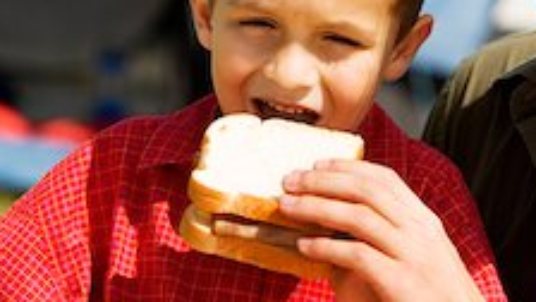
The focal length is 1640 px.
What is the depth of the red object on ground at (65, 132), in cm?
753.9
